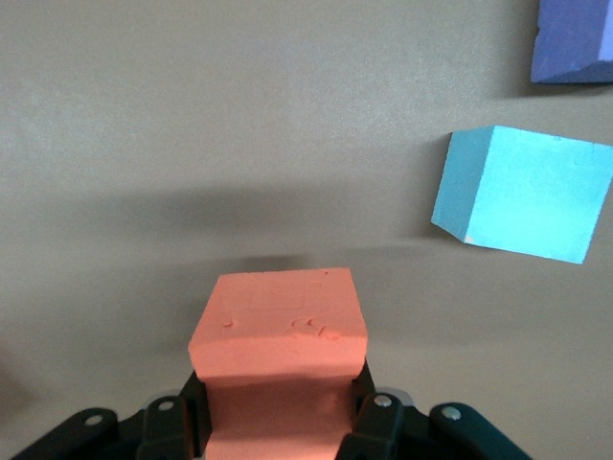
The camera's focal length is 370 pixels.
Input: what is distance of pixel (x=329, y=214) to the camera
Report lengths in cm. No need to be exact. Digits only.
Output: 24
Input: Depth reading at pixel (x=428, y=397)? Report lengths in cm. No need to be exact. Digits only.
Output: 27
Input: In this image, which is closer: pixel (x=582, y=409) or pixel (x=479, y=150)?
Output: pixel (x=479, y=150)
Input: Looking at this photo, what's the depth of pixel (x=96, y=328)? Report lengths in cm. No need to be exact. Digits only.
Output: 27
